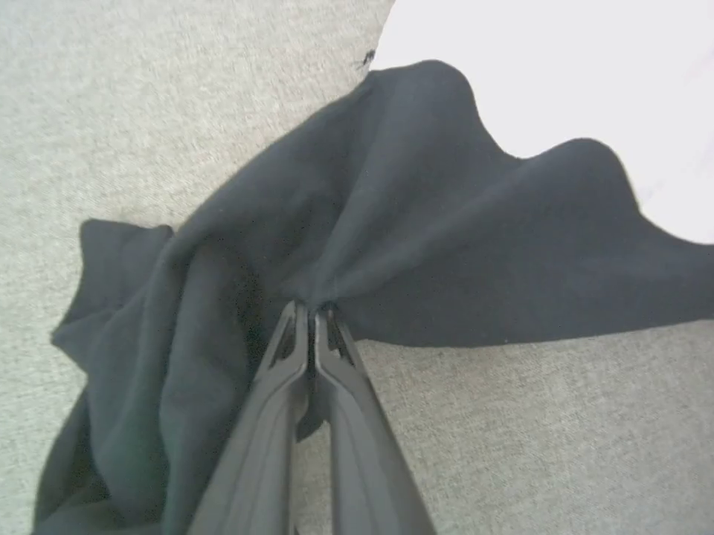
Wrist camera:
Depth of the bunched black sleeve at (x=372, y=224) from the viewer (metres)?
Its depth is about 0.124 metres.
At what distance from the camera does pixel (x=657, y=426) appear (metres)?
Roughly 0.154 metres from the viewpoint.
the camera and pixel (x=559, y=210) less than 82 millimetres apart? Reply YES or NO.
NO
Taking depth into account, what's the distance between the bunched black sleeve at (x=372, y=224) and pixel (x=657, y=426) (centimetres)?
Roughly 14.3 centimetres in a straight line.
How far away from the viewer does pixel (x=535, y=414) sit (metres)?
I'd estimate 0.144 metres.
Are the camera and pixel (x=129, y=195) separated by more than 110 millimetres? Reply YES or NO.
YES
